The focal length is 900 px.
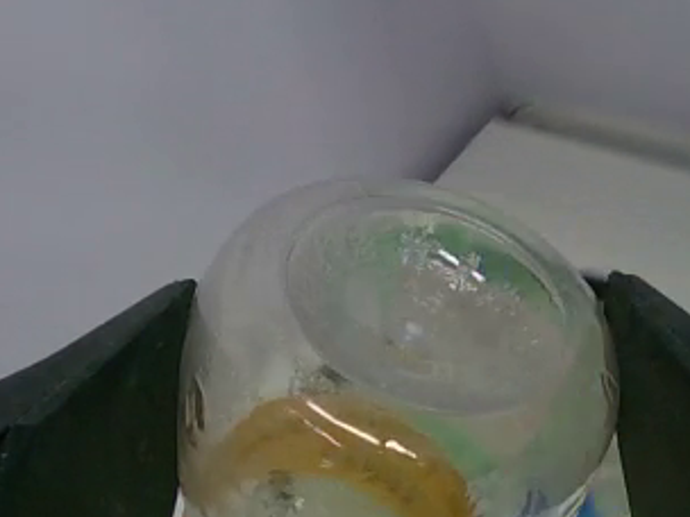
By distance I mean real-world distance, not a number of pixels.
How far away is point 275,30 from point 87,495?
0.611 metres

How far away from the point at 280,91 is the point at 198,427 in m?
0.595

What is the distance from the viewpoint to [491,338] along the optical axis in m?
0.128

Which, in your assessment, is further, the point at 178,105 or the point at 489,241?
the point at 178,105

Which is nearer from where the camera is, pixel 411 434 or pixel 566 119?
pixel 411 434

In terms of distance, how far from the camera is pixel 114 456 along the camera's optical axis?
0.110 metres

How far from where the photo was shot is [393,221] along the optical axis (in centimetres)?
13.5

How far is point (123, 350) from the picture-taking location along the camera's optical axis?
0.115m

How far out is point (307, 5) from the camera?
691 mm

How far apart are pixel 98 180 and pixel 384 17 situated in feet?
0.907

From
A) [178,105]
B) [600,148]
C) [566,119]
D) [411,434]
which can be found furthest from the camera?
[566,119]

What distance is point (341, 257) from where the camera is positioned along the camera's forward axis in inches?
5.06

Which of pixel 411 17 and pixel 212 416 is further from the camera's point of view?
pixel 411 17

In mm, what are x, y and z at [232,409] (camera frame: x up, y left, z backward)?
(-20, 14, -122)

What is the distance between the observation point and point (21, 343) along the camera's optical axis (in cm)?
63.0

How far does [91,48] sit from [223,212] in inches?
6.50

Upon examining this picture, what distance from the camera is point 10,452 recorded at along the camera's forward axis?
87mm

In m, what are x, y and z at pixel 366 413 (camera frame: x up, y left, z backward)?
(-0.019, -0.003, -0.116)

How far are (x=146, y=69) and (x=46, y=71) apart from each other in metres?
0.069

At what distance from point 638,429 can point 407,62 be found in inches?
27.07

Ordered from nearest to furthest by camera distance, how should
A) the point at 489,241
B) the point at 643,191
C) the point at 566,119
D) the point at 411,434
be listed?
the point at 411,434 < the point at 489,241 < the point at 643,191 < the point at 566,119

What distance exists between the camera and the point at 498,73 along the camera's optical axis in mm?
863

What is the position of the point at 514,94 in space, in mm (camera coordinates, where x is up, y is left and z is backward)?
(167, -172, -890)
